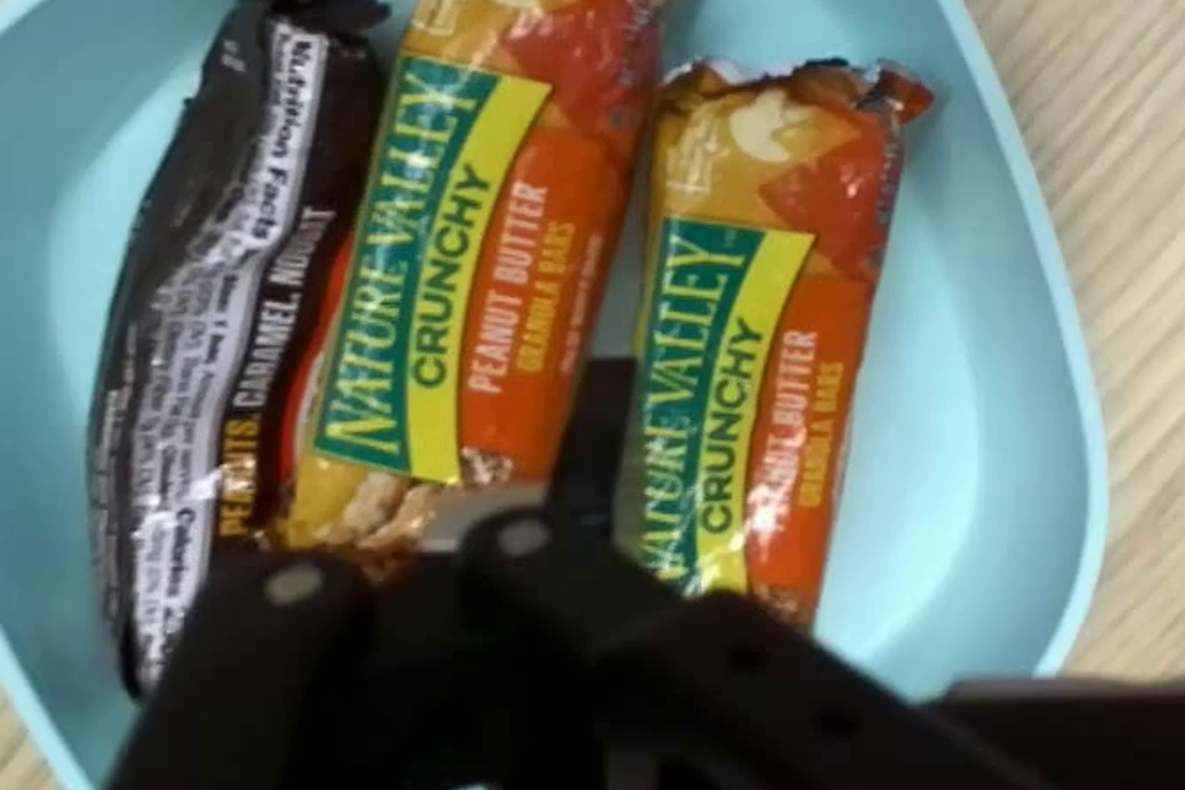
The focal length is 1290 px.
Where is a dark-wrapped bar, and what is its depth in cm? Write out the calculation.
Position in the image: (216, 339)
Edge pixels: (114, 294), (302, 348)
Apparent span = √((302 − 114)² + (348 − 294)²) = 196 px
Actual span ≈ 3.0 cm
Distance from the camera = focal length × actual span / apparent span = 1290 × 3.0 / 196 = 19.7 cm
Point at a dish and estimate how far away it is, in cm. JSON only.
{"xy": [29, 163], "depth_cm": 21.4}
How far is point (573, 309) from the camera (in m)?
0.21
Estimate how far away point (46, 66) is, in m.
0.21
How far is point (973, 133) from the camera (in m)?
0.22
